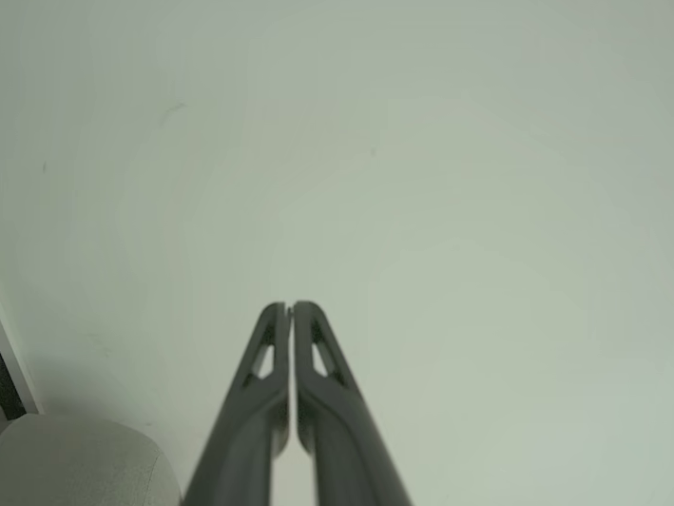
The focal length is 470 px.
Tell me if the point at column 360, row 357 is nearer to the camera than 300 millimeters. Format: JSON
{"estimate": false}
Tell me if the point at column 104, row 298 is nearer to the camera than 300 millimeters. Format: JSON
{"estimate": false}
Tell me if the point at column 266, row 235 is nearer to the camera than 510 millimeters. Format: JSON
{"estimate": false}
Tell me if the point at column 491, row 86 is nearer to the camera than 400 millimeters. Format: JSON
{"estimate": false}
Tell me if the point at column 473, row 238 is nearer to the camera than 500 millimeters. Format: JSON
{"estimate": false}
